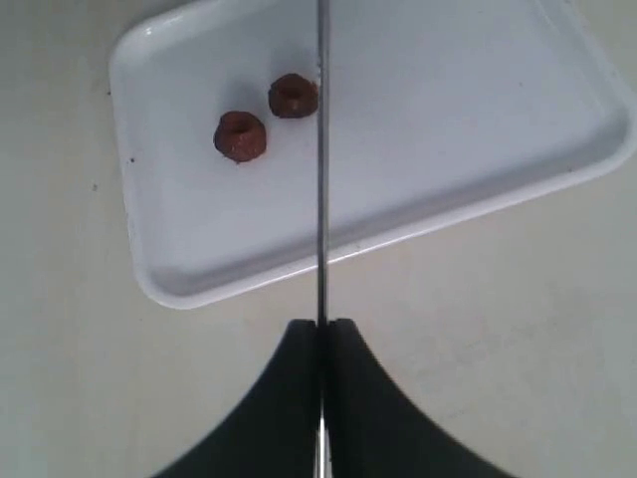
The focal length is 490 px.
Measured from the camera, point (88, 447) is 24 cm away.
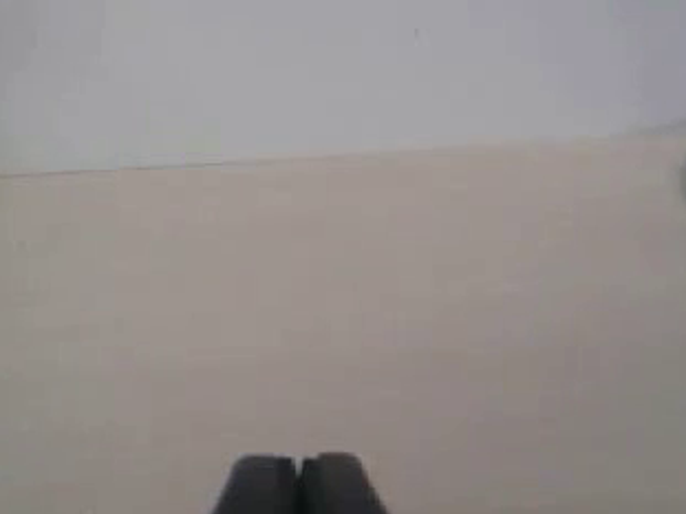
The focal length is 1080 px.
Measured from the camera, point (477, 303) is 53 cm away.
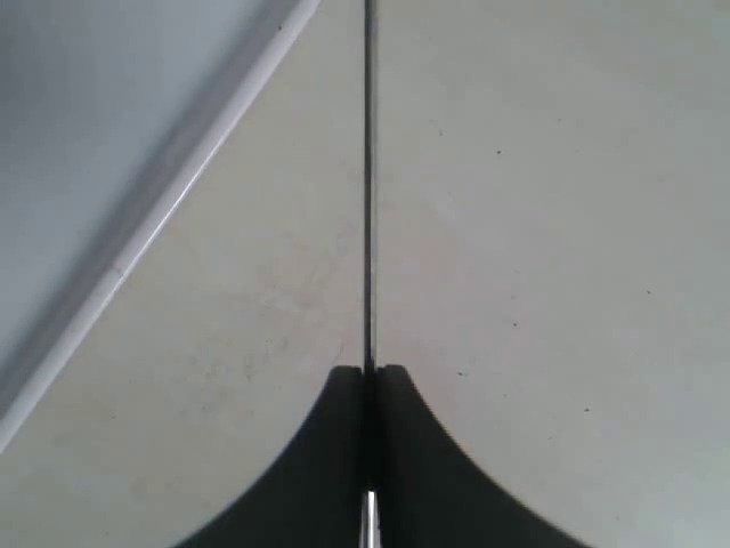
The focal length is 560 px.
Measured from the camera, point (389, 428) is 9 cm away.
